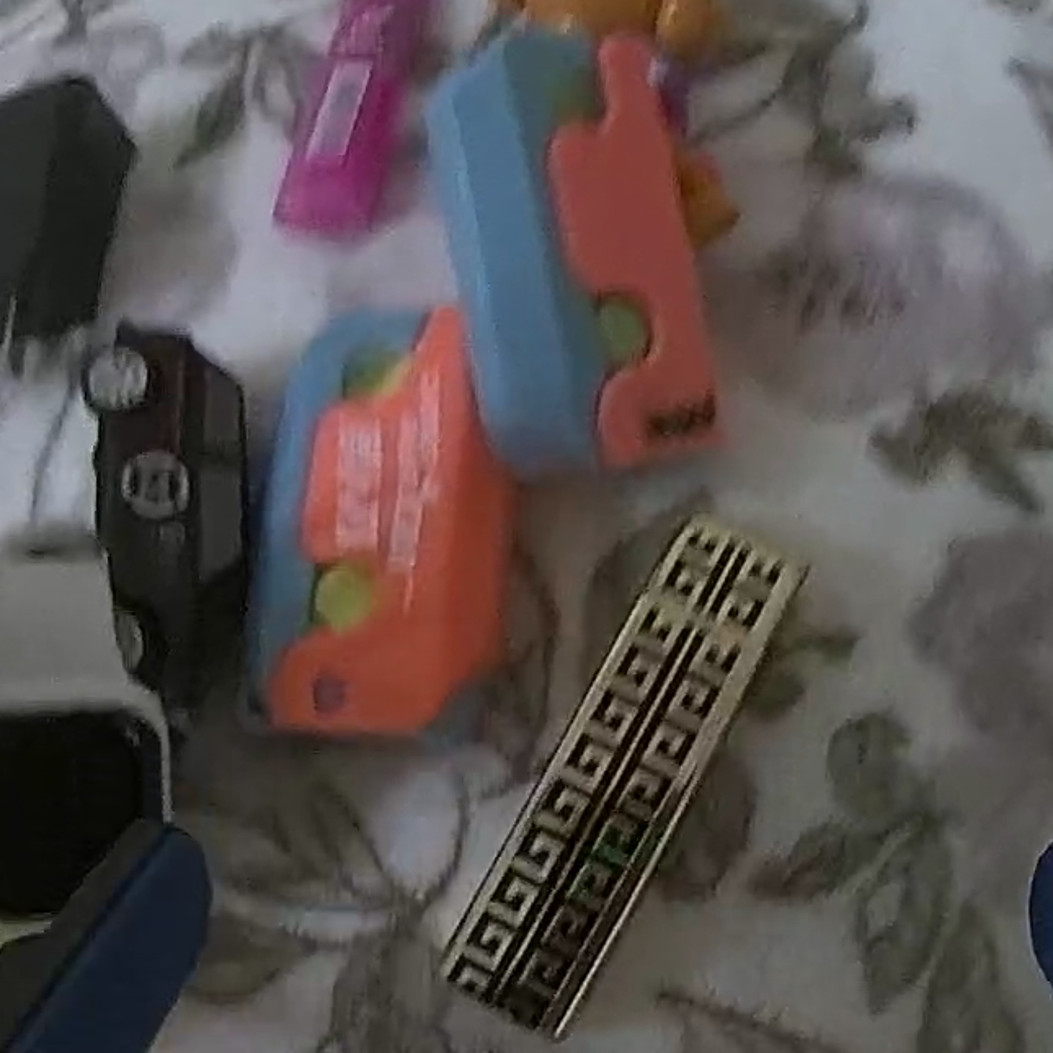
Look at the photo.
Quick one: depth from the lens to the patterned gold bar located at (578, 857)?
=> 13.9 centimetres
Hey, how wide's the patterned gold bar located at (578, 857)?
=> 2.0 centimetres
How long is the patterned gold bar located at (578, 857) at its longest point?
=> 7.9 centimetres
